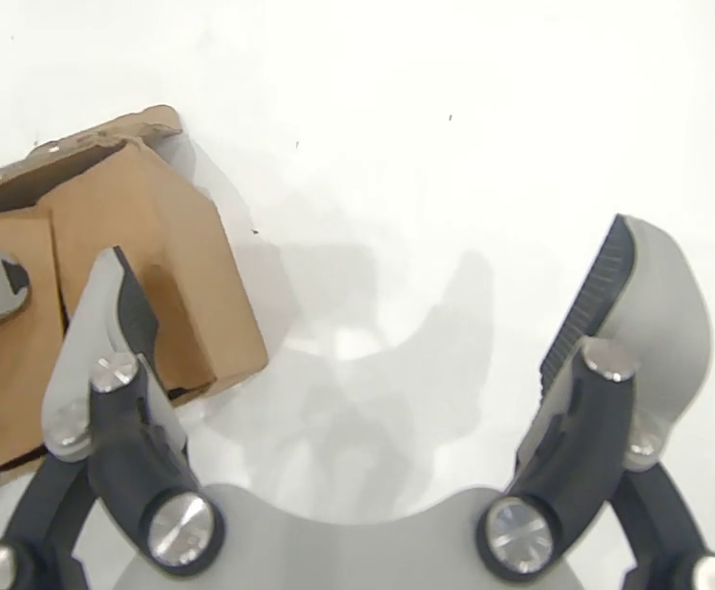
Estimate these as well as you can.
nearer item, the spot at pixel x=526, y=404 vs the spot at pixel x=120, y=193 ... The spot at pixel x=120, y=193
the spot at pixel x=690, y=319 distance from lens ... 7.5 cm
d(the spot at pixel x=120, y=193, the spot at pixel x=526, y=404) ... 17.9 cm
